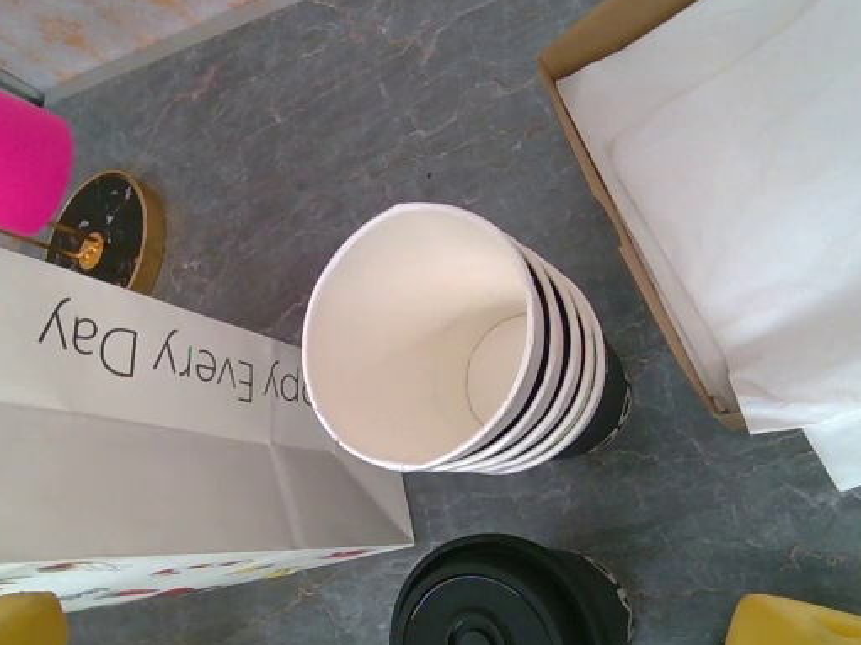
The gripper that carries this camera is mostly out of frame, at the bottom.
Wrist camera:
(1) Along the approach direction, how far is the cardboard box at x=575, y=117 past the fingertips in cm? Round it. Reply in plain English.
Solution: Estimated 31 centimeters.
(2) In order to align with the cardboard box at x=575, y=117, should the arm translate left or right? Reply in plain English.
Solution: Going by the photo, right.
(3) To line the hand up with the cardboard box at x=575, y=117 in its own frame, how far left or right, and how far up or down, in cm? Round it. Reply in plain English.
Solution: Go 10 centimeters to the right and 4 centimeters up.
